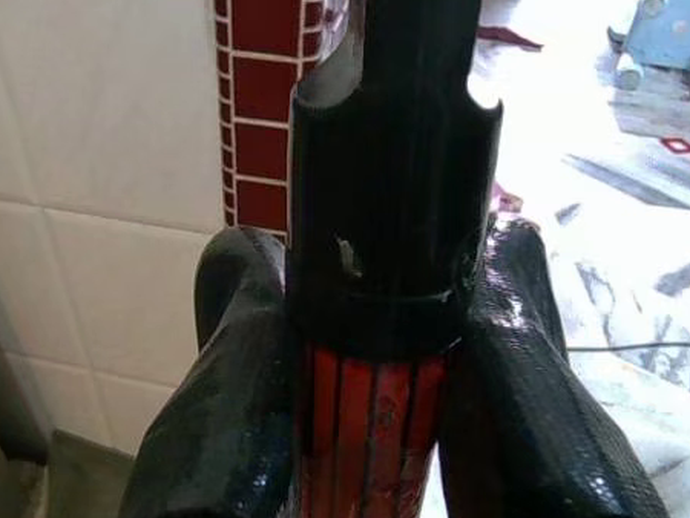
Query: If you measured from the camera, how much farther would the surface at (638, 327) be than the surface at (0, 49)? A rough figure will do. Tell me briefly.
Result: Something like 0.72 m.
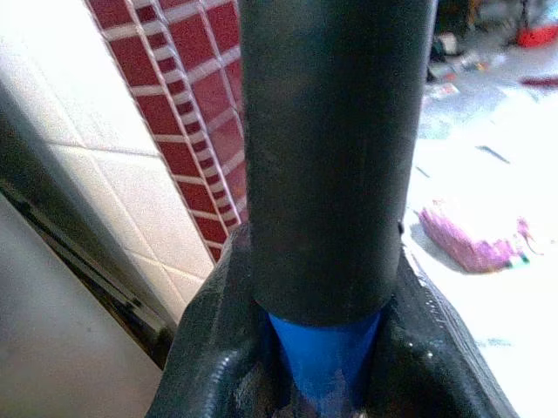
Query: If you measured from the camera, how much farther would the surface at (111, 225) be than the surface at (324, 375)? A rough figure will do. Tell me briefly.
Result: Something like 0.60 m.
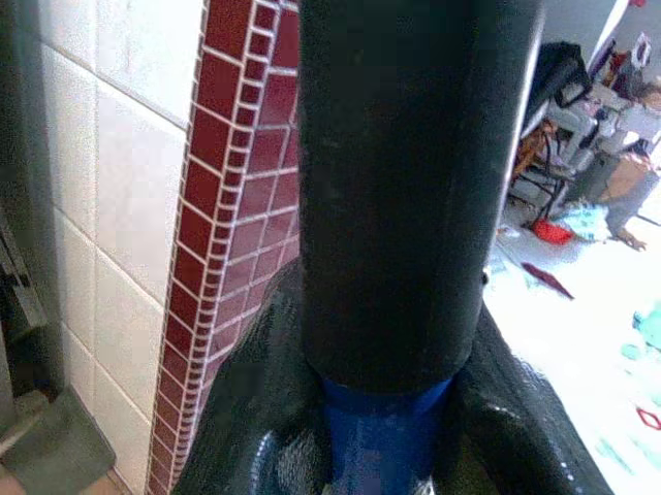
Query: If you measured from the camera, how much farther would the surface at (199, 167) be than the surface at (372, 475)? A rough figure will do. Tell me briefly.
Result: Something like 0.34 m.
